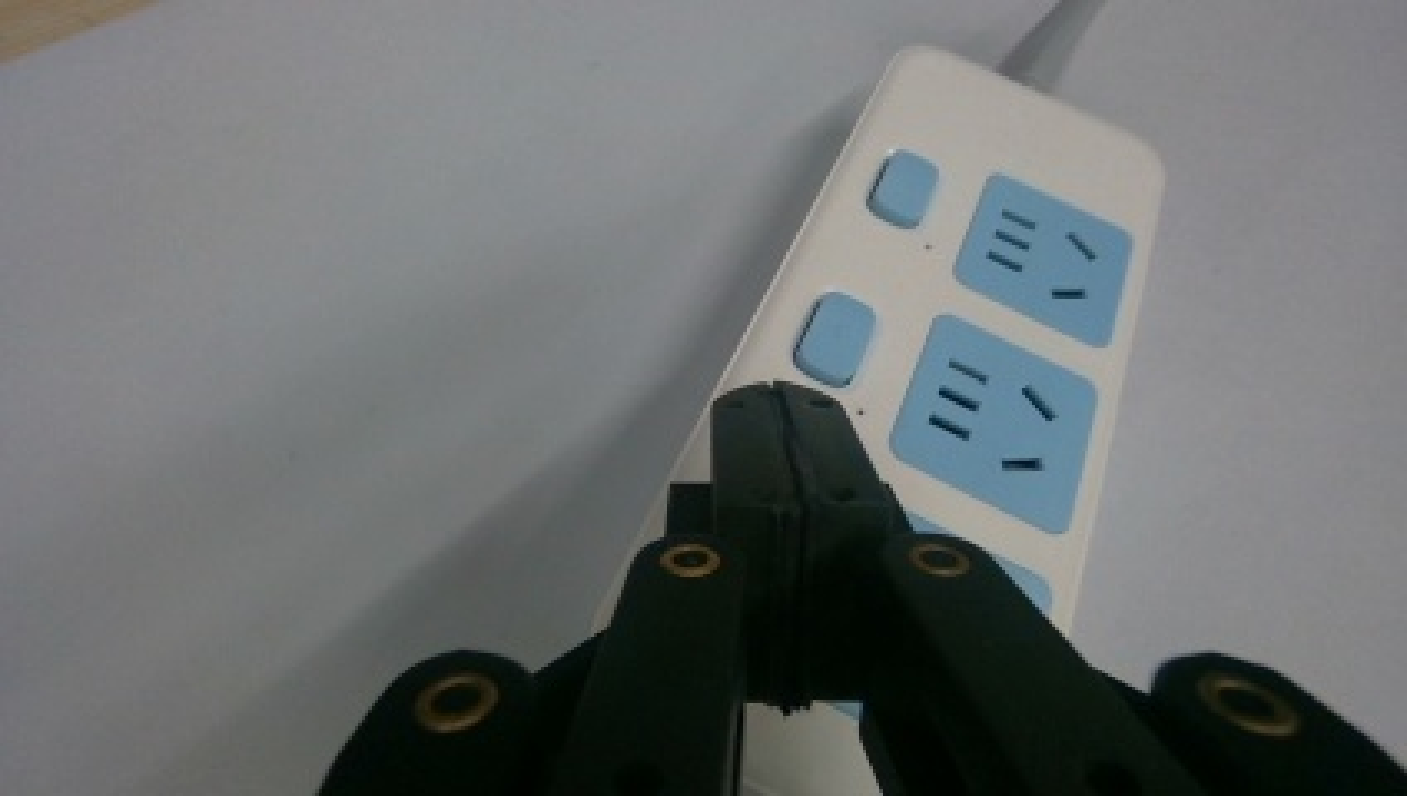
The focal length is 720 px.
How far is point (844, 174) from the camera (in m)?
0.153
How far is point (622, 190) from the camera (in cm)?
18.0
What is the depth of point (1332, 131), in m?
0.229
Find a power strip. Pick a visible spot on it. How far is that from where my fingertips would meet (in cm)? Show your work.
Where the fingertips would meet: at (765, 446), depth: about 11.4 cm
Power strip: at (864, 263), depth: about 14.3 cm
Ahead = object depth - fingertip depth = 14.3 - 11.4 = 2.9 cm
Right of the fingertips: about 2.2 cm
Down from the fingertips: about -3.4 cm
Distance = sqrt(ahead^2 + right^2 + down^2) = sqrt(2.9^2 + 2.2^2 + (-3.4)^2) = 5.0 cm
